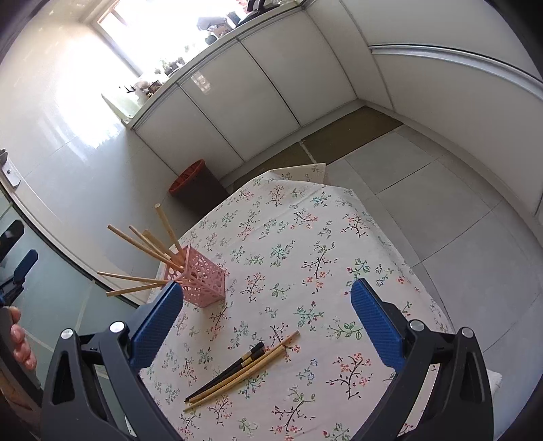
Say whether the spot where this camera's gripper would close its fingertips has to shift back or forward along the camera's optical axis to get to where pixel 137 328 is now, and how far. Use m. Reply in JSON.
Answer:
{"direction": "back", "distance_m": 0.066}

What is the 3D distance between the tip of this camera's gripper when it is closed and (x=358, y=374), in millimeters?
170

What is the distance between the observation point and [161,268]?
61.3 centimetres

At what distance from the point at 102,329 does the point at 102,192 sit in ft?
1.90

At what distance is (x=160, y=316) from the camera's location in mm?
78

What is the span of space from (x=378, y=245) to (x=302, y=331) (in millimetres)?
159

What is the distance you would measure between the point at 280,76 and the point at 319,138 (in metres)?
0.42

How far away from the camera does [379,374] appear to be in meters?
0.16

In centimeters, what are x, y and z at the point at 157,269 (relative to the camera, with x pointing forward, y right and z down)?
(80.0, -47.7, 19.5)

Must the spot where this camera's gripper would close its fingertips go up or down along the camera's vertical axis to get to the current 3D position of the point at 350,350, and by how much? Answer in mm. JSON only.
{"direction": "down", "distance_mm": 110}

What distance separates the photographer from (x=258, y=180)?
54.6 centimetres

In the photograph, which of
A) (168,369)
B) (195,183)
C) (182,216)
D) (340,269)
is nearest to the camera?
(340,269)

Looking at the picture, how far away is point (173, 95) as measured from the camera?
2.977ft

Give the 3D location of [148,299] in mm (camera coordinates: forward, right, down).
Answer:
(553, -375, 235)

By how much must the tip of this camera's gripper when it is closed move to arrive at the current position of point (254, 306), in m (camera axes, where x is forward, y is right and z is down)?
(0.192, -0.022, 0.097)

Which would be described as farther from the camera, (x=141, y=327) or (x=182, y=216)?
(x=182, y=216)

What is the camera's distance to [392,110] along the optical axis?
0.75 metres

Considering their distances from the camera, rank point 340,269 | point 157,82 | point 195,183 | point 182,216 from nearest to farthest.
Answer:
point 340,269, point 195,183, point 182,216, point 157,82

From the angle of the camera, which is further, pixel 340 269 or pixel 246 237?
pixel 246 237

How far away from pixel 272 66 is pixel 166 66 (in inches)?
39.87

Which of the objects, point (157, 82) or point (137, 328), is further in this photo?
point (157, 82)

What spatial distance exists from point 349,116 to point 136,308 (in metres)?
1.40

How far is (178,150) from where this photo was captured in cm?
113.8

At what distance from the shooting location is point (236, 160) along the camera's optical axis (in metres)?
1.25

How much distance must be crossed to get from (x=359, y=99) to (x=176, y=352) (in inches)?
55.87

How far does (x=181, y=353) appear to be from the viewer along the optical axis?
1.105ft

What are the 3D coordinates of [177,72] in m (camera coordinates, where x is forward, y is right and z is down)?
(0.816, -0.479, -0.806)
